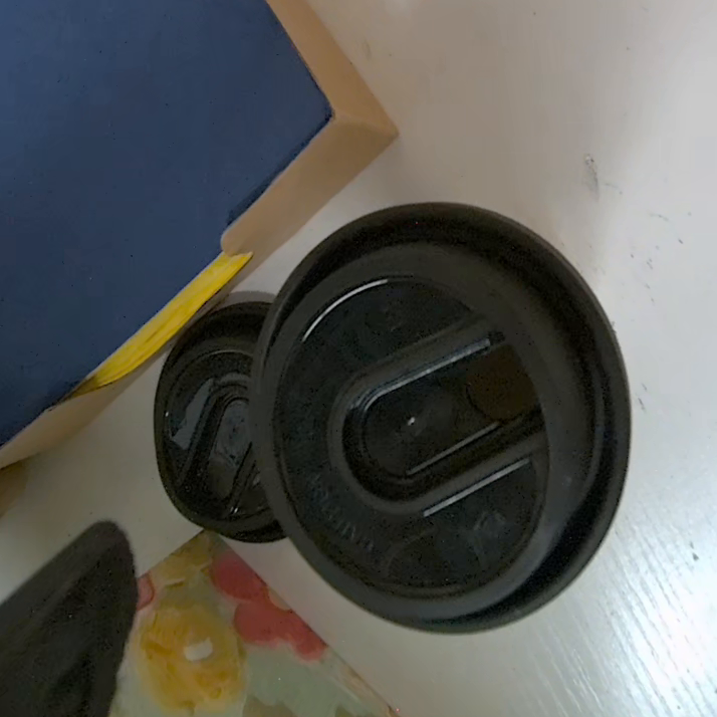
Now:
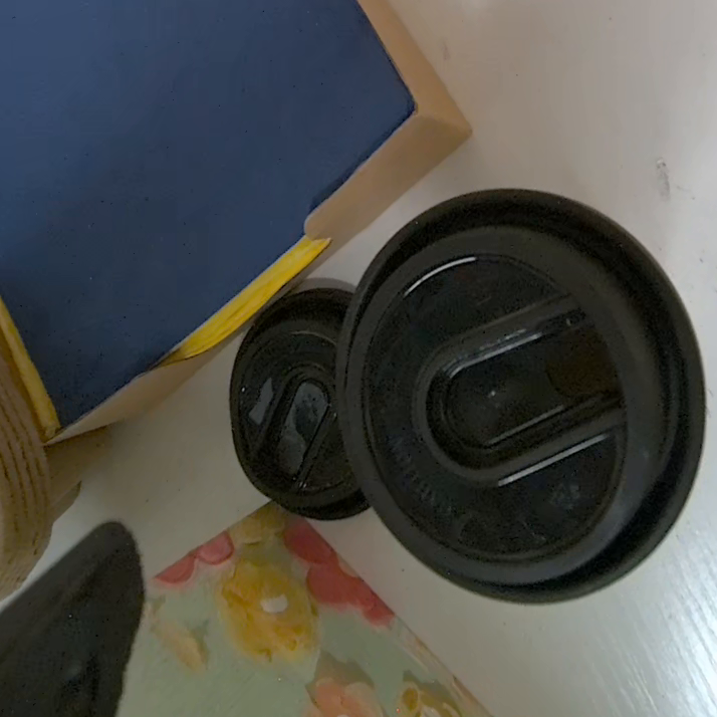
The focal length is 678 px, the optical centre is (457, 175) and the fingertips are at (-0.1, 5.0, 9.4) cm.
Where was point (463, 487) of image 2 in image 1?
[384, 522]
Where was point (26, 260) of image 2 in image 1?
out of view
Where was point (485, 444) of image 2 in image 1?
[406, 474]
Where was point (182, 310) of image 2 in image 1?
[93, 336]
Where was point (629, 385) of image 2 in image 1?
[549, 406]
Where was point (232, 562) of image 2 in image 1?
[152, 608]
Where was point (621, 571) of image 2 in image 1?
[552, 592]
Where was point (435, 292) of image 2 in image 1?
[349, 317]
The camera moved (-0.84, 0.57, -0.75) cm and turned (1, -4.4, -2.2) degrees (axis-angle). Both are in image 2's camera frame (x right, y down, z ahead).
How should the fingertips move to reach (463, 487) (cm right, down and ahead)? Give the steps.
In image 1: (384, 522)
Lens distortion: small
Corrected for the turn = (384, 522) rotated by (-1, 4.4, 2.2) degrees = (422, 533)
Disparity in y = 533 − 487 = 46 px
Pixels from centre = 533 − 175 = 358 px
Depth = (focal length × move down − pixels from centre × move ahead) ÷ disparity = (678 × 0.57 − 358 × (-0.75)) ÷ 46 = (386.46 − (-268.5)) ÷ 46 = 654.96 ÷ 46 = 14.2 cm
Right of the camera ≈ 0.1 cm
Down from the camera ≈ 6.1 cm
From the fingertips = (right, down, depth) − fingertips = (0.1, 6.1, 14.2) − (-0.1, 5.0, 9.4) = (0.2, 1.1, 4.8) cm
Between the fingers? no
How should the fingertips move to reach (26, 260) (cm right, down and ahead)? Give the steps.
In image 1: out of view, so can't triangulate
Estimated depth ≈ 29.0 cm
Right of the camera ≈ -18.6 cm
Down from the camera ≈ 3.4 cm
From the fingertips = (right, down, depth) − fingertips = (-18.6, 3.4, 29.0) − (-0.1, 5.0, 9.4) = (-18.5, -1.6, 19.6) cm
Between the fingers? no
